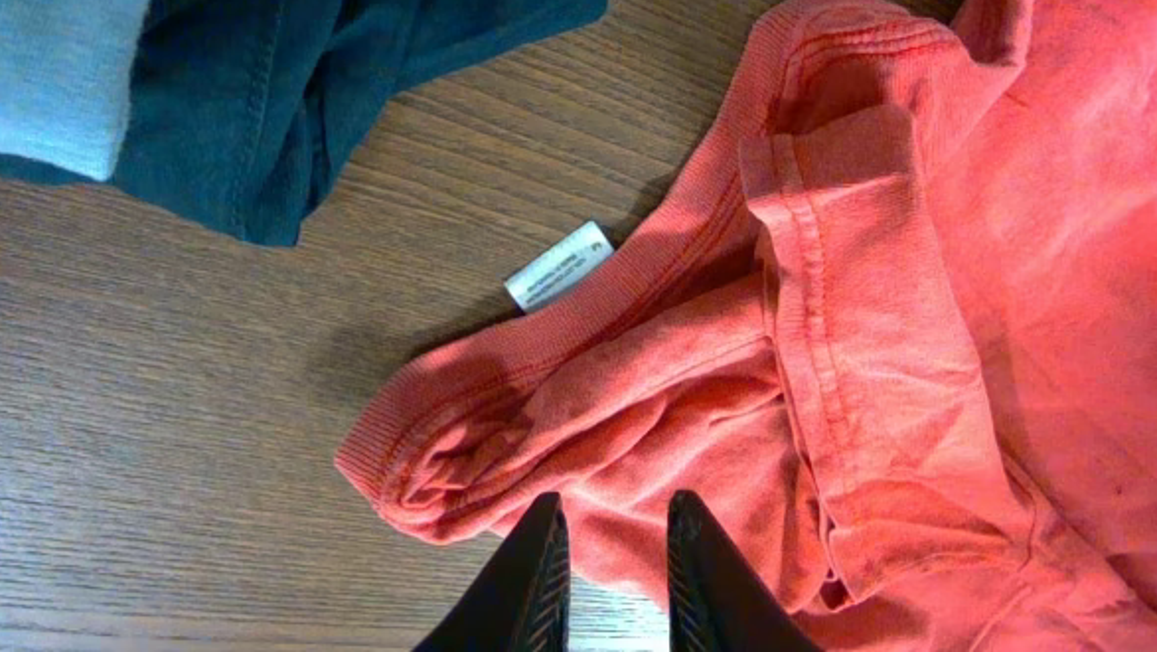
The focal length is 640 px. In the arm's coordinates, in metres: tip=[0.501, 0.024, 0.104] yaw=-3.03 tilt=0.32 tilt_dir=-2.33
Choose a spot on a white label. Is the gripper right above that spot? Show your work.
White label: pixel (559, 265)
Spot straight below the gripper: (538, 324)
Error right in the image ≈ 0.007 m
Error up in the image ≈ 0.017 m
Image right, in the arm's axes = (cos(yaw), sin(yaw)) = (cos(-3.03), sin(-3.03)) = (-0.994, -0.111)
Image up, in the arm's axes = (-sin(yaw), cos(yaw)) = (0.111, -0.994)
Move = error right * image right + error up * image up = 0.007 * (-0.994, -0.111) + 0.017 * (0.111, -0.994) = (-0.005, -0.018) m
New position = tip + move = (0.501, 0.024) + (-0.005, -0.018) = (0.496, 0.006) m
Length of the move = sqrt((-0.005)^2 + (-0.018)^2) = 0.019 m
Lined up (within 0.02 m)? 0.019 < 0.02, so yes
